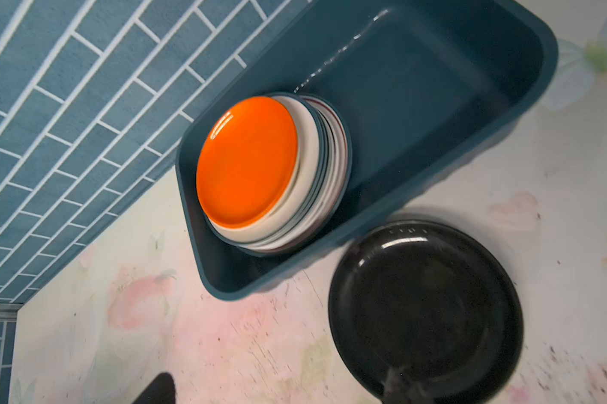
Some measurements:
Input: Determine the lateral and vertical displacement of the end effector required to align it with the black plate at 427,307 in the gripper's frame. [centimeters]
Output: right 13.7 cm and down 9.2 cm
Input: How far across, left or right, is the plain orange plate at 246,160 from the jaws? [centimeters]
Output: left 3.0 cm
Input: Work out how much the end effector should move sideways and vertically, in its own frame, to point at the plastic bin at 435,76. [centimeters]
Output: right 17.5 cm and up 7.7 cm
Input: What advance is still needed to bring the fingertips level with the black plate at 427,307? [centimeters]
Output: 13.3 cm
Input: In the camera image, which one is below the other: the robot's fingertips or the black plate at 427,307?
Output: the robot's fingertips
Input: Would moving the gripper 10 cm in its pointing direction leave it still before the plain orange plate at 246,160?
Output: yes
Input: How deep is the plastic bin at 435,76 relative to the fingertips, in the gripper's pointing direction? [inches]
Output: 10.8 in
